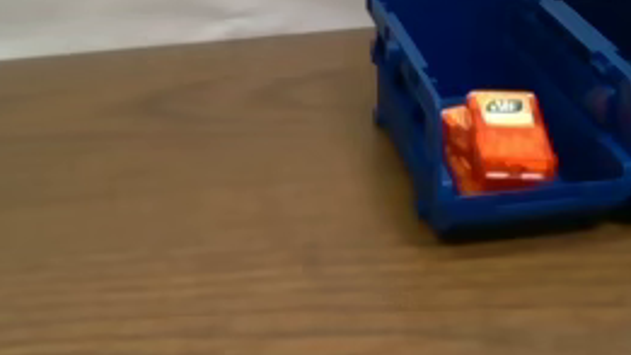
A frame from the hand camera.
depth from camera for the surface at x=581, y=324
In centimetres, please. About 35.1 centimetres.
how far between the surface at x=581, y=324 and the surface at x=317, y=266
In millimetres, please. About 123 millimetres.
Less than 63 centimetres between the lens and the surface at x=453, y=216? Yes.
